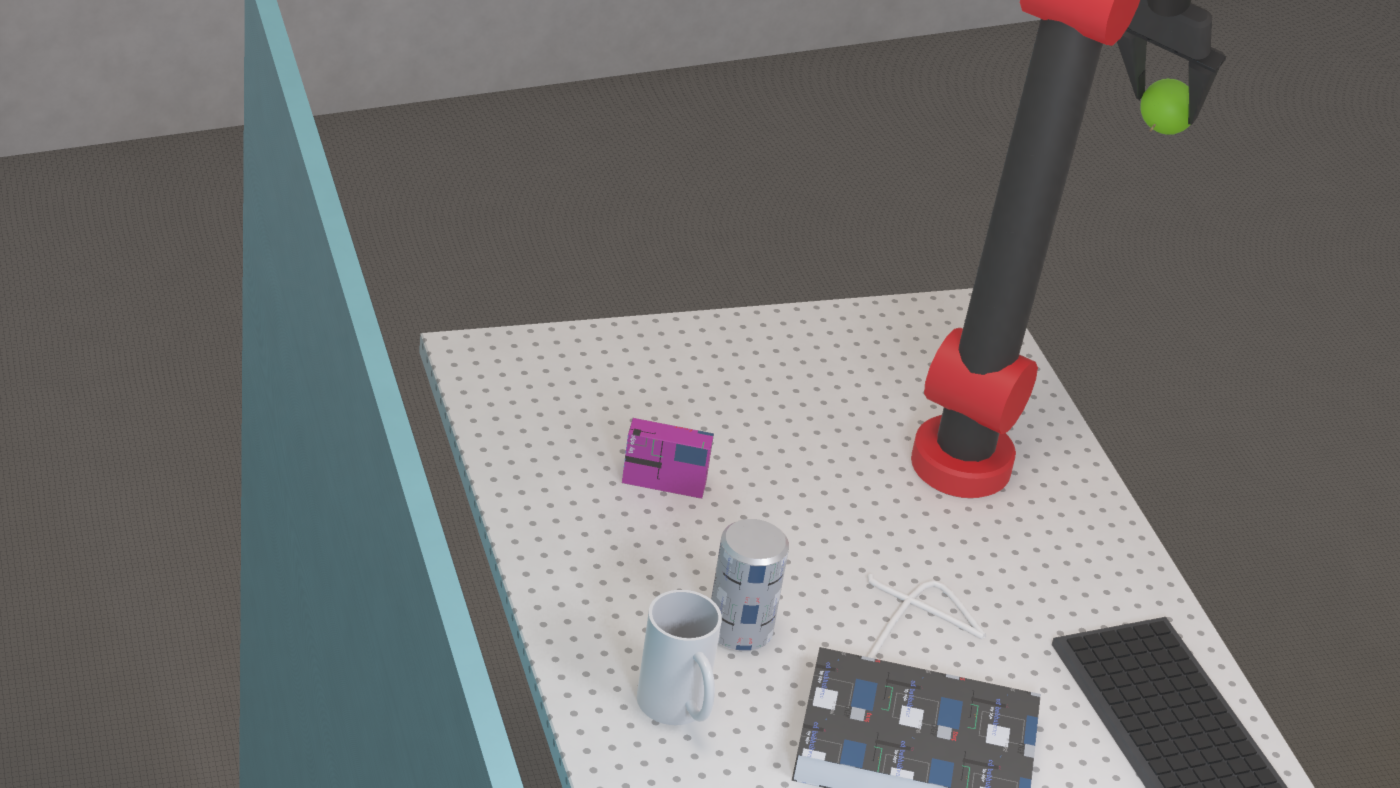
[request] Depth estimate for the mug seen at (679, 658), please. Measure in m. Leave out the unit.
[reply] 2.34
[request] Please estimate how far the point at (1040, 101) lies from the box seen at (667, 458). Measure in m. Leave out the unit.
[reply] 0.54
[request] distance from camera to the box seen at (667, 458)? Measure in m. Leave out the unit.
[reply] 2.63
[request] whats closer to the camera the point at (1169, 660) or the point at (423, 475)
[reply] point at (423, 475)
[request] Estimate the distance from the camera to the point at (1040, 101). Measure in m. Leave out the unit.
[reply] 2.45
